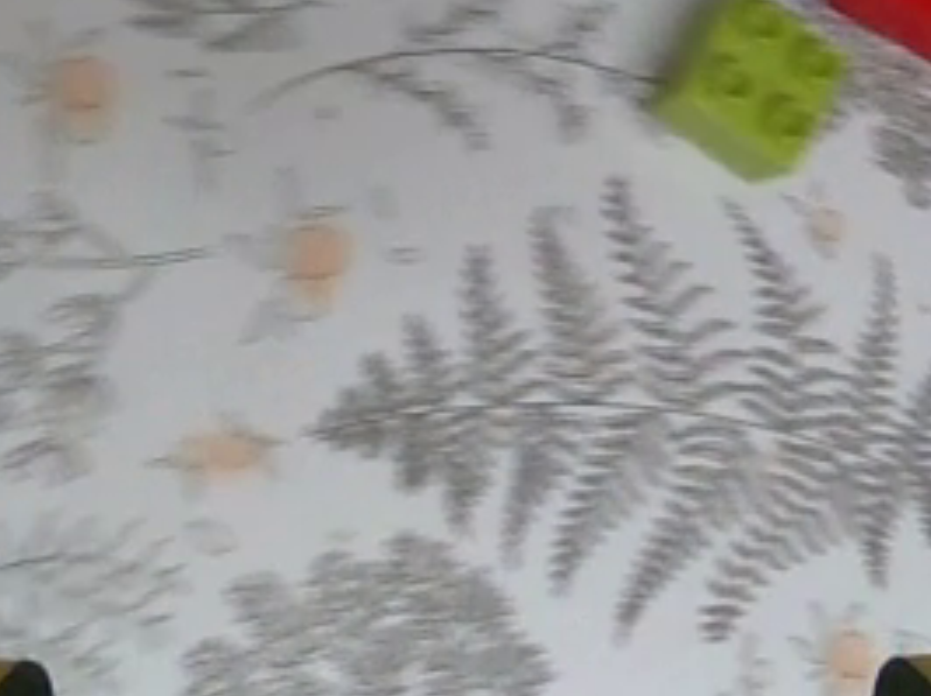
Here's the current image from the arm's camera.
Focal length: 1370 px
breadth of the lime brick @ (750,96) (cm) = 3.5
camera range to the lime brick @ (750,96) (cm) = 30.0
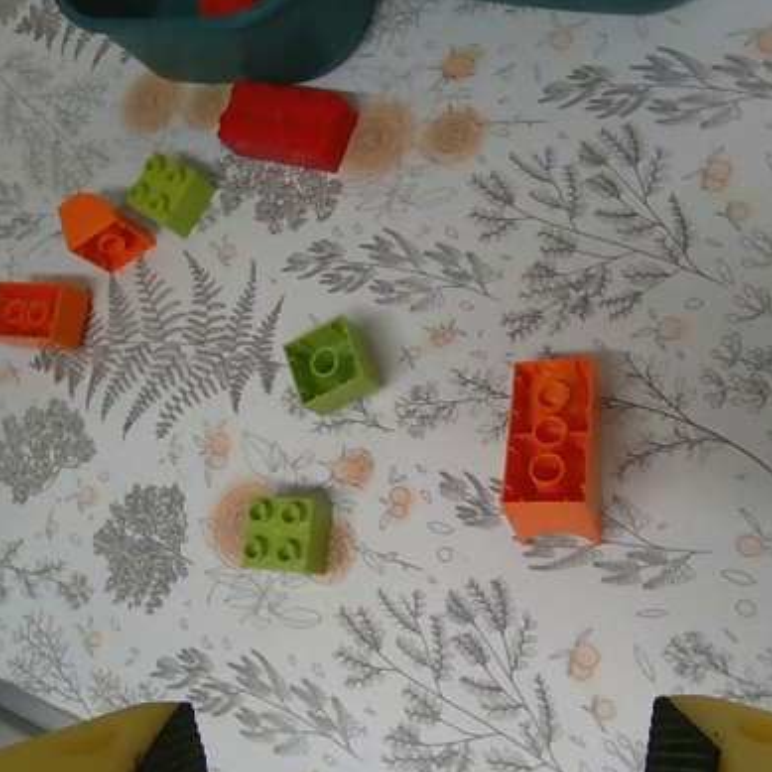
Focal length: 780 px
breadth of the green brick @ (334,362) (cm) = 3.5
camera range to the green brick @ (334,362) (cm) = 34.8
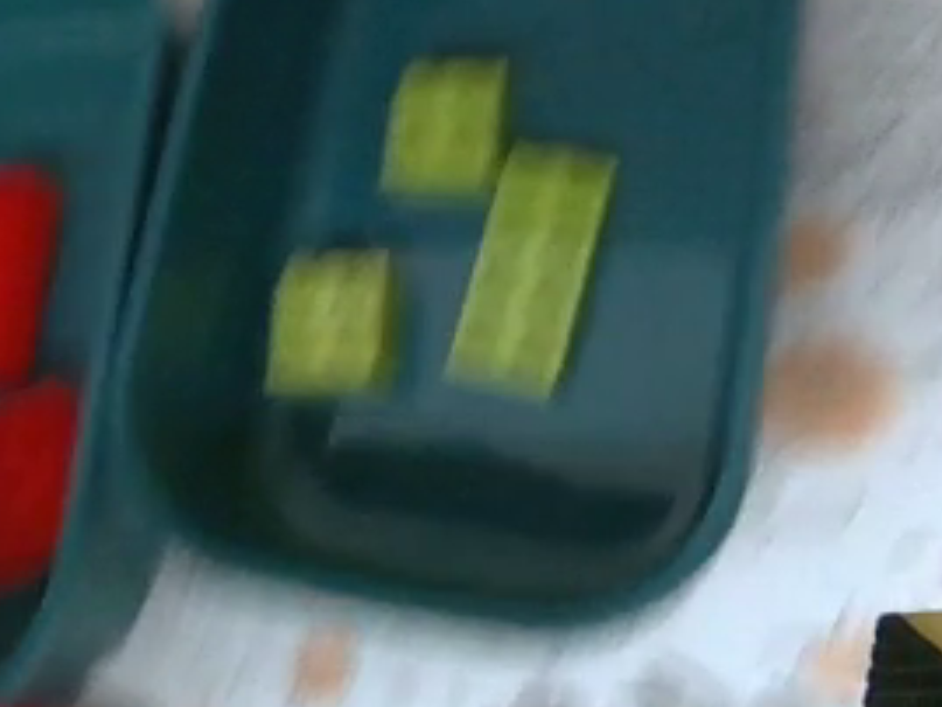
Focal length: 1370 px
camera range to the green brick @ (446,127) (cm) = 40.1
